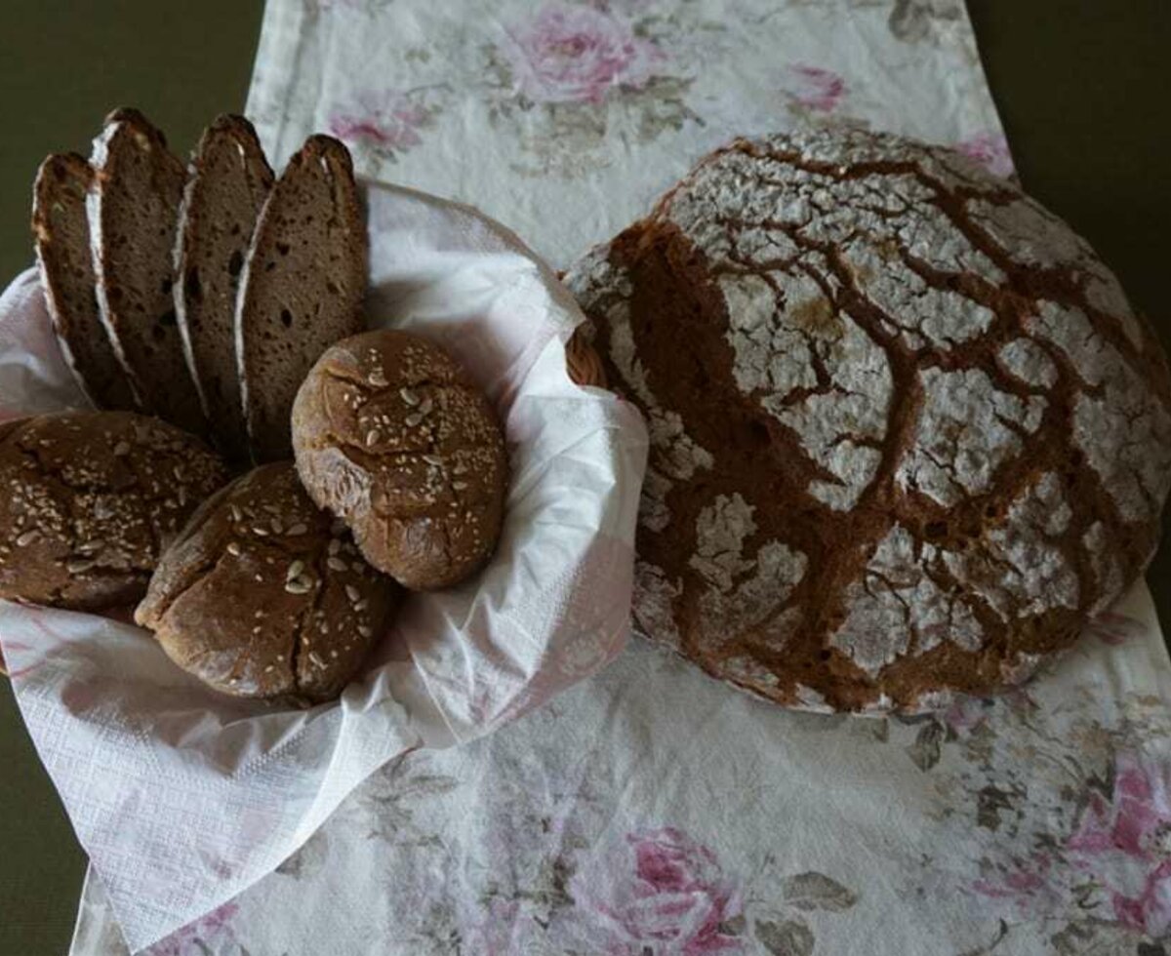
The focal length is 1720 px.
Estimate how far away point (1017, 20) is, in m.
0.97
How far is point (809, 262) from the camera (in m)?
0.72
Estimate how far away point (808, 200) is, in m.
0.73
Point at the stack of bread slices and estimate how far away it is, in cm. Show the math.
Pixel: (201, 274)
Endpoints: (40, 176), (321, 351)
Span in pixels = √((321 - 40)² + (351 - 176)²) = 331 px
Physical span ≈ 13.5 cm
Depth = focal length × physical span / span in pixels = 1720 × 13.5 / 331 = 70.2 cm
